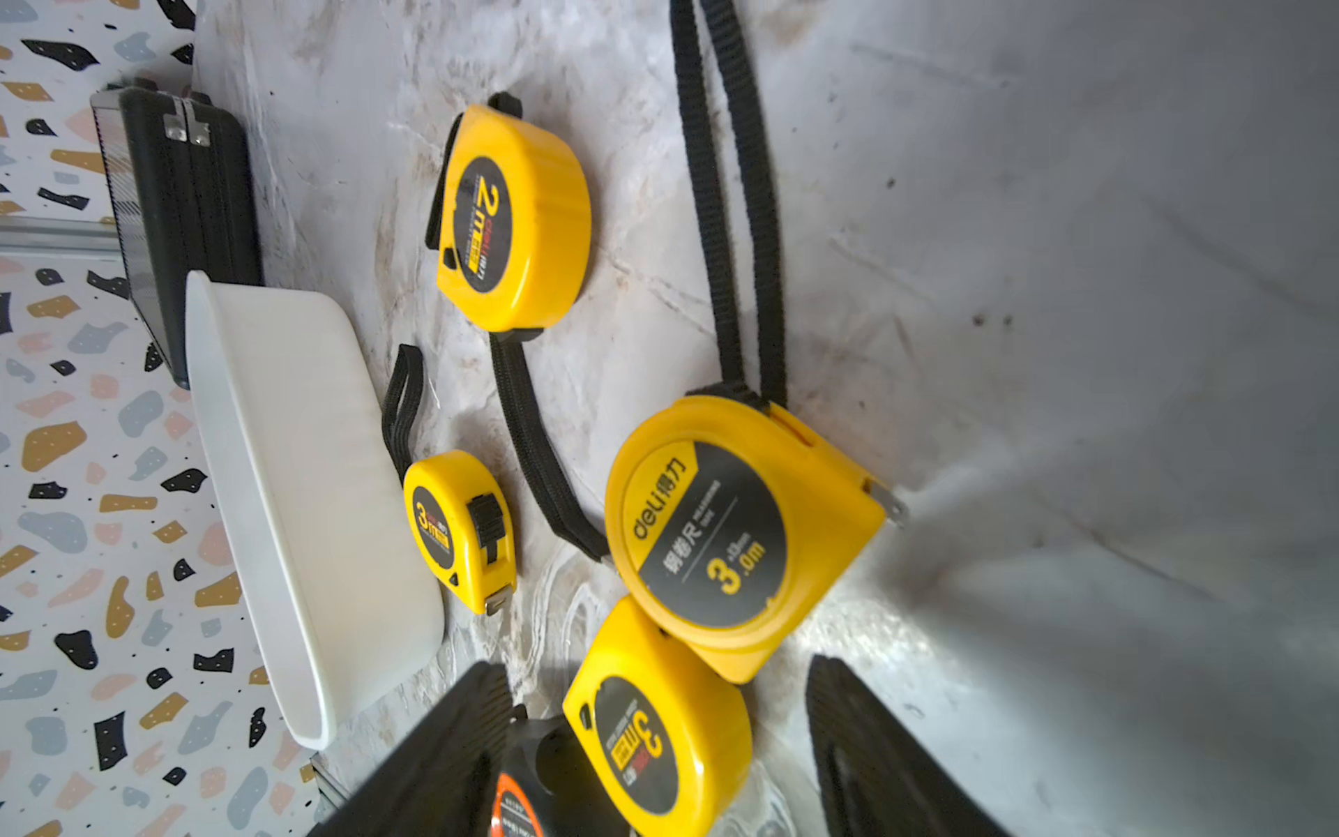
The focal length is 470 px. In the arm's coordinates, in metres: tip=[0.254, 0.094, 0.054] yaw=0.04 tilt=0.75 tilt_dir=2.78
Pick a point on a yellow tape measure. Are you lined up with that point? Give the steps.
Yellow tape measure: at (457, 510)
Where the gripper would land if it went straight down: (704, 647)
Gap right in the image ~ -0.114 m
Gap up in the image ~ 0.001 m
Image right, in the arm's axes = (cos(yaw), sin(yaw)) = (cos(0.04), sin(0.04)) = (0.999, 0.040)
Image up, in the arm's axes = (-sin(yaw), cos(yaw)) = (-0.040, 0.999)
Move = gap right * image right + gap up * image up = -0.114 * (0.999, 0.040) + 0.001 * (-0.040, 0.999) = (-0.114, -0.004) m
Target = tip + move = (0.254, 0.094) + (-0.114, -0.004) = (0.140, 0.090) m
Distance to move = sqrt((-0.114)**2 + (-0.004)**2) = 0.114 m
Lined up (within 0.02 m)? 0.114 >= 0.02, so no
